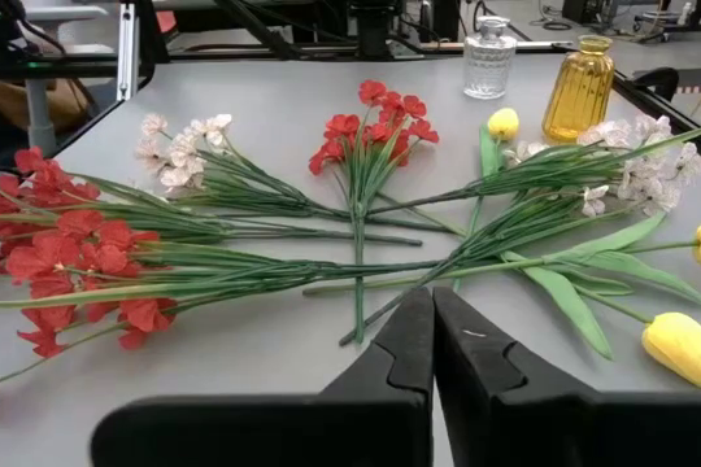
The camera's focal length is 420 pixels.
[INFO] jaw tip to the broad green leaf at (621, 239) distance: 28 cm
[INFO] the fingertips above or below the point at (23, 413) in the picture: above
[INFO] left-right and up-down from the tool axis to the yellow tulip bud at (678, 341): right: 16 cm / down: 9 cm
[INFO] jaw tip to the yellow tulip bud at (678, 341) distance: 21 cm
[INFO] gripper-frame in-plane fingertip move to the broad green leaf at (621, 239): right: 17 cm / down: 6 cm
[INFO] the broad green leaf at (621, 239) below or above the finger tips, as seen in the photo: above
